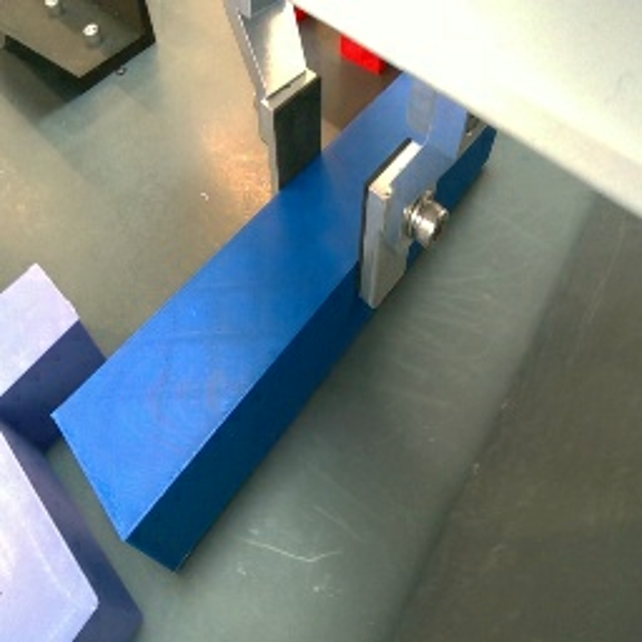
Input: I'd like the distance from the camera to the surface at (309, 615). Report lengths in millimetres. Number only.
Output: 120
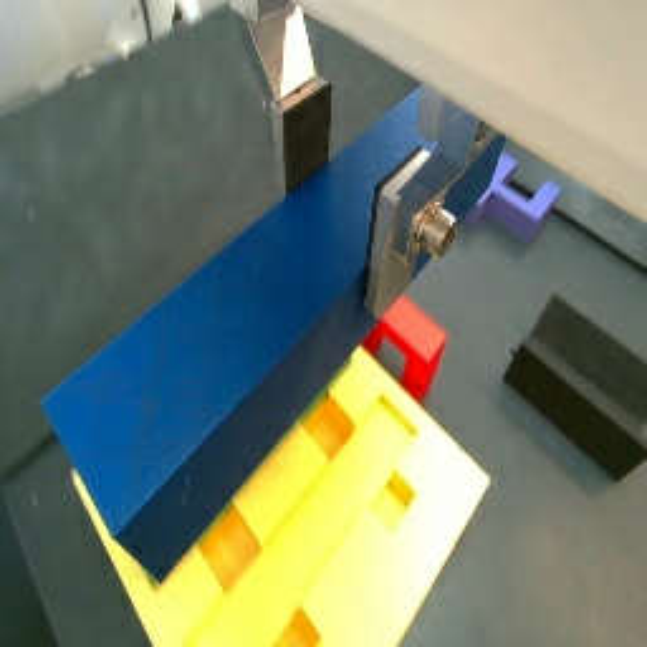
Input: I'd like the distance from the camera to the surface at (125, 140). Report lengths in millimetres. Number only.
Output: 397
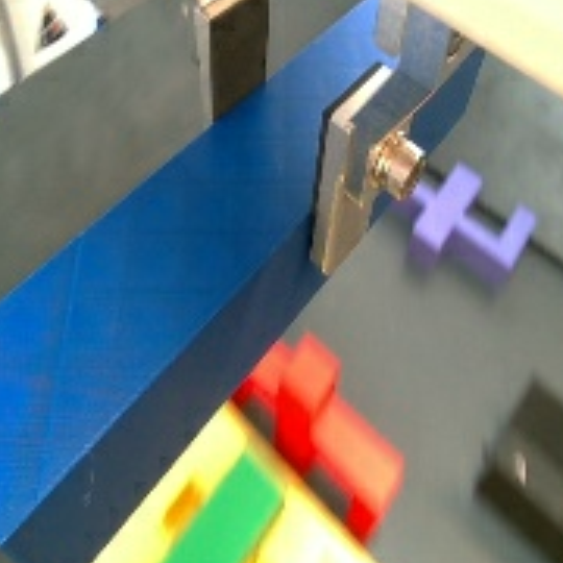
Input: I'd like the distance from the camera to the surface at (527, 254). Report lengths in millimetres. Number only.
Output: 549
